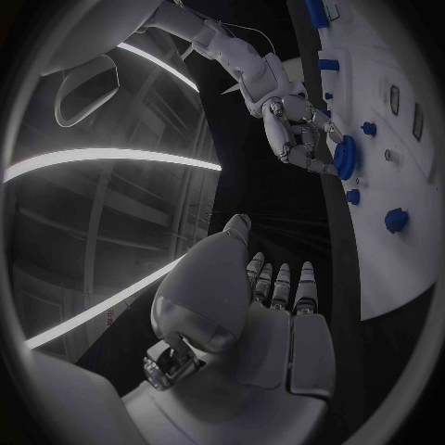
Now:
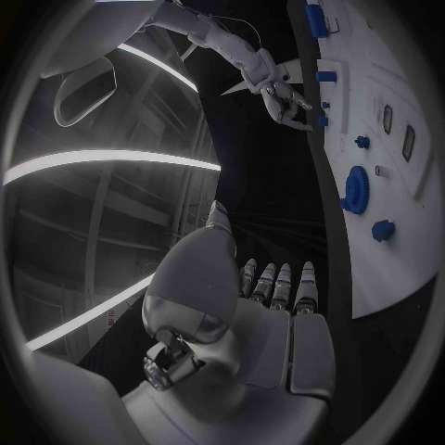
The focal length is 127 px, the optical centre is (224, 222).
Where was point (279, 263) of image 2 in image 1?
[278, 263]
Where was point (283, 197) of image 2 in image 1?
[284, 196]
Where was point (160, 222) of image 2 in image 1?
[160, 222]
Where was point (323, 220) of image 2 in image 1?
[324, 220]
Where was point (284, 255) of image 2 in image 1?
[284, 255]
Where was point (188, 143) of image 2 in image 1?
[189, 143]
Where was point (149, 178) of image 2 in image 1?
[149, 178]
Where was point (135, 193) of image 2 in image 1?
[135, 192]
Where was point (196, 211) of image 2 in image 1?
[196, 212]
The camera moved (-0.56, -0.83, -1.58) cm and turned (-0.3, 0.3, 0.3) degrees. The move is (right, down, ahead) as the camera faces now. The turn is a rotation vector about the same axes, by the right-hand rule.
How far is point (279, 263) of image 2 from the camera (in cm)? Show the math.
Same point in image 1: (278, 263)
Lens distortion: too large to triangulate
Depth by eye ≈ 80.8 cm
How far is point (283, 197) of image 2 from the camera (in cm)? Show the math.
Same point in image 1: (284, 196)
Lens distortion: small
Without the rotation = (284, 196) rotated by (0.3, -0.3, -0.3) degrees = (283, 195)
Parallax in y = 195 − 197 = -2 px, too small to triangulate
Depth by eye ≈ 111.7 cm
